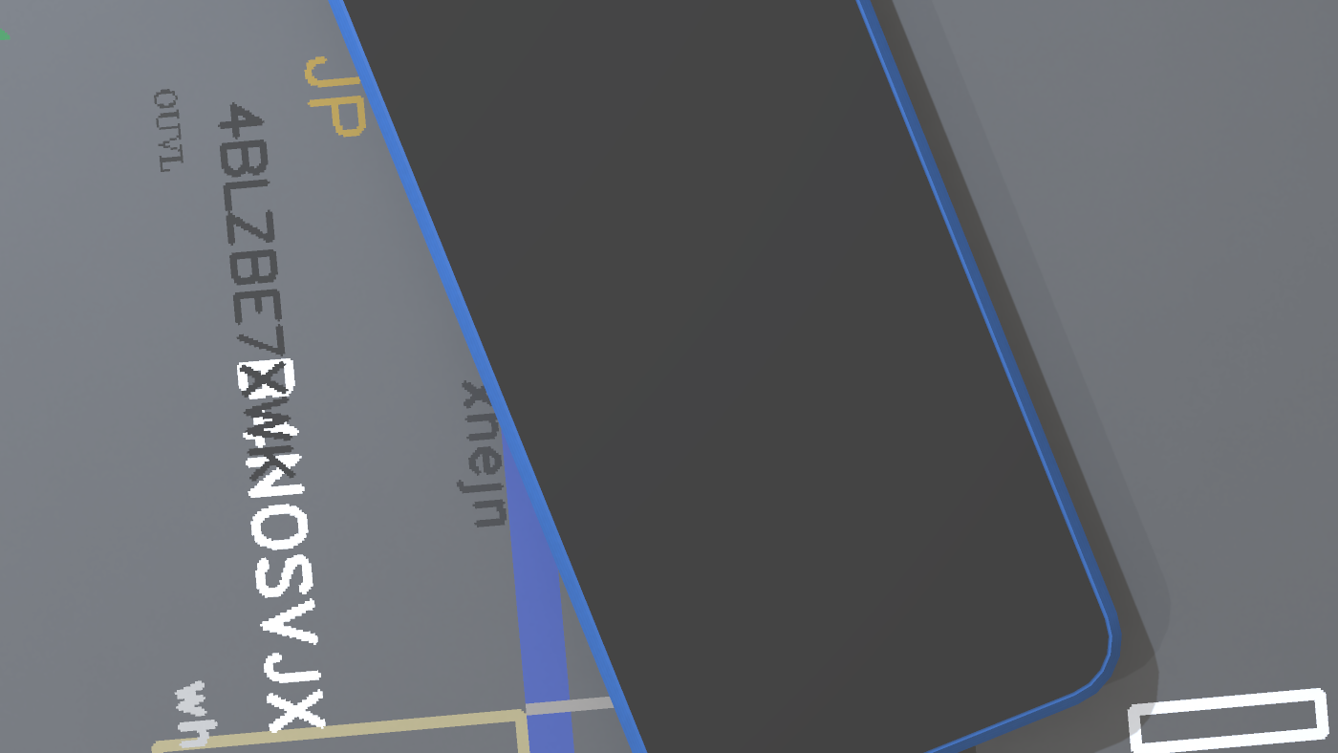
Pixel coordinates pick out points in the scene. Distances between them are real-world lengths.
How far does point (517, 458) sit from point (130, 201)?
0.213 feet

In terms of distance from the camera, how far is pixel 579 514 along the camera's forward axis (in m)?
0.422

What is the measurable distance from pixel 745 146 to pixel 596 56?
0.024m

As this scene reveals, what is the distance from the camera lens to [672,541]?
422 millimetres

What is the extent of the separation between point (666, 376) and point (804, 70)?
4.5 centimetres

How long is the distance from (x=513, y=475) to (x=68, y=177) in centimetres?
7.4

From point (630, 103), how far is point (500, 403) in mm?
44

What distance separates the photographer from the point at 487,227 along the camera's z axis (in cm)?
42.2

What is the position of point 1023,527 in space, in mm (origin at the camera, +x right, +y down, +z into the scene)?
(48, 20, 422)

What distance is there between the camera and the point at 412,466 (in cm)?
43.1

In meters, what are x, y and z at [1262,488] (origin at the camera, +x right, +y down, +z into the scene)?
(0.082, 0.016, 0.430)

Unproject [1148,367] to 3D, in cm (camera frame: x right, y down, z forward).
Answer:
(6.6, -0.1, 43.0)

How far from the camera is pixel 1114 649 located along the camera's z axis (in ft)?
1.388

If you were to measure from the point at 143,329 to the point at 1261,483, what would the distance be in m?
0.156

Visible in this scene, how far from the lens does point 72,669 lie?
43.1 centimetres

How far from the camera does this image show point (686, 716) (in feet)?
1.386

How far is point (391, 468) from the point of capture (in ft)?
1.413

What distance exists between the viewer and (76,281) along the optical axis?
1.412ft
